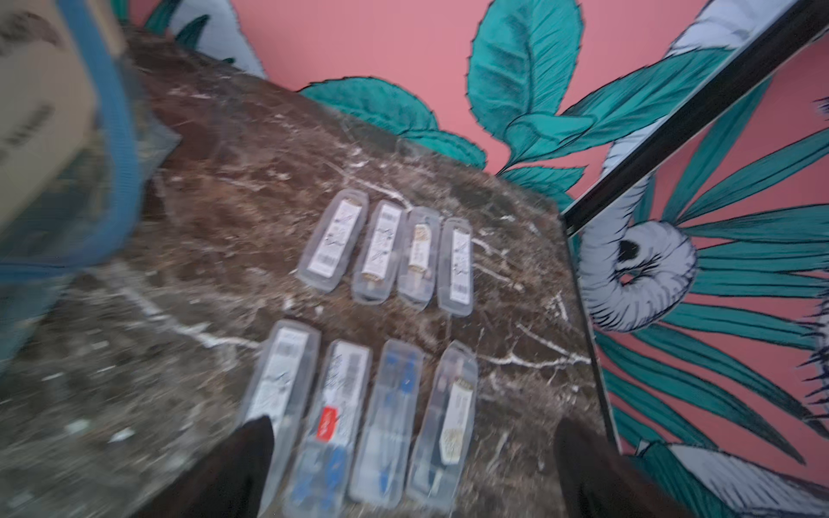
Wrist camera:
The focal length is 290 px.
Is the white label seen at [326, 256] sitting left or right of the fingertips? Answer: Confirmed: left.
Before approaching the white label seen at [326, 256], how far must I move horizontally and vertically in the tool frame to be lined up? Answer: Shift 0.094 metres to the left and 0.045 metres down.
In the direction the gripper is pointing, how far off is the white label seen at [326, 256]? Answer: It's 0.224 metres.
